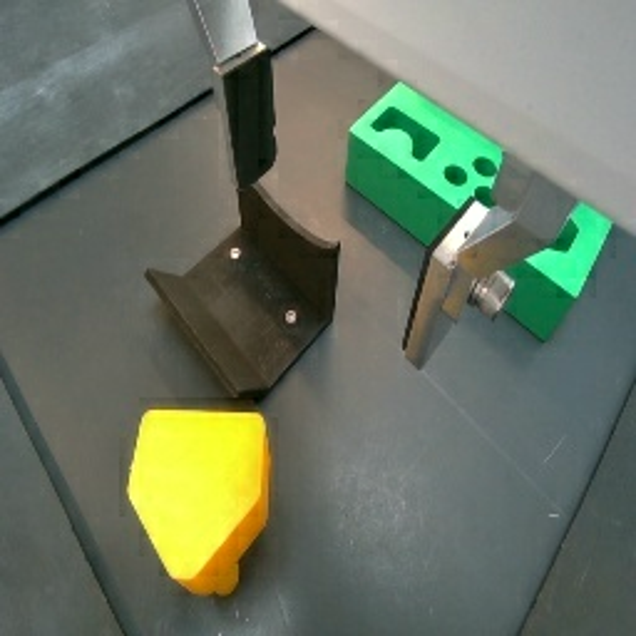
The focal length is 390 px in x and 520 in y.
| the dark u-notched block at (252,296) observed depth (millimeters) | 346 |
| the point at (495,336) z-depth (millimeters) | 341 |
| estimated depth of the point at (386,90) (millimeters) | 499 |
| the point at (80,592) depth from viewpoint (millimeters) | 234 |
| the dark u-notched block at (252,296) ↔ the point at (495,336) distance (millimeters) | 217 |
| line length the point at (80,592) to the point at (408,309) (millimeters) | 289 |
